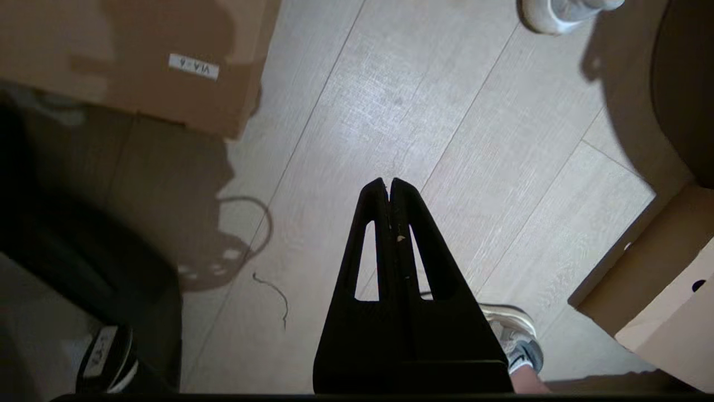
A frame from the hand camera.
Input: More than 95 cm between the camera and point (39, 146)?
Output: no
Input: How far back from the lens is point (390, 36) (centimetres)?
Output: 44.7
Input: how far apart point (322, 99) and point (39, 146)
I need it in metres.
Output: 0.356
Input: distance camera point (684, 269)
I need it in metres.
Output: 0.522
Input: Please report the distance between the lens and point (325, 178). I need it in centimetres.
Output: 49.8
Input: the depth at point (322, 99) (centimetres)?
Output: 45.8
